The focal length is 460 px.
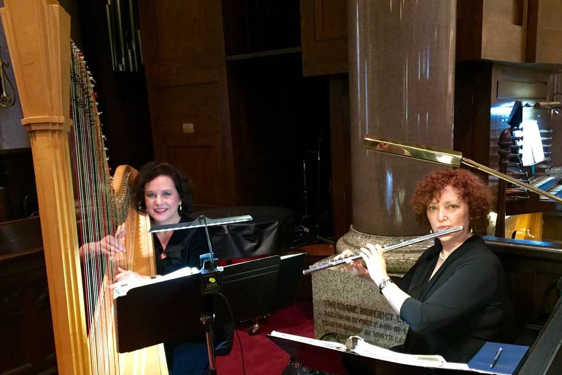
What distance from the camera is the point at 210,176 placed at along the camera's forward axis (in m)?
5.38

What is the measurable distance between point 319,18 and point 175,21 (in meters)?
2.28

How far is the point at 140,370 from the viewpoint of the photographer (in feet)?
5.93

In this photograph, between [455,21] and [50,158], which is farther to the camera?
[455,21]

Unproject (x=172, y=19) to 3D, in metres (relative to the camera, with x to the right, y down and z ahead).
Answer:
(-1.24, -1.92, 5.29)

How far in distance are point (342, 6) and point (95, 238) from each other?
2.72 metres

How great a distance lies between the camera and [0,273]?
2.35m

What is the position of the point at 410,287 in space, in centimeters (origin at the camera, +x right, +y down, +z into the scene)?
(59, 45, 210)

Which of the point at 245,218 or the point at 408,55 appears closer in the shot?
the point at 245,218

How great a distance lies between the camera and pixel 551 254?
7.02 ft

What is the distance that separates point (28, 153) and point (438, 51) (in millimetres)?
3769

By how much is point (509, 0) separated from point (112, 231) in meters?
3.42

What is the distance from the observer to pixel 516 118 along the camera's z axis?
3982 millimetres

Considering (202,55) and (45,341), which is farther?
(202,55)

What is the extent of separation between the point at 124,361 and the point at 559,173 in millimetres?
5182

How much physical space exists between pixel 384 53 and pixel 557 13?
8.73 ft

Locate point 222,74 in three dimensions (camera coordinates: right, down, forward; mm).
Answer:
(-636, -1236, 5035)

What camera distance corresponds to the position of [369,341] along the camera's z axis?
9.02 feet

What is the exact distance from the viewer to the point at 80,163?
1.44 metres

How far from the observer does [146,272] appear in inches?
85.9

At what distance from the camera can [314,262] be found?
413 centimetres

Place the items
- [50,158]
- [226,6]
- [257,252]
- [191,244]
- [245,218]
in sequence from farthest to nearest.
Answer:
[226,6], [257,252], [191,244], [245,218], [50,158]

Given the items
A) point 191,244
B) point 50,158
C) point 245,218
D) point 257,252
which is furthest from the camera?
point 257,252
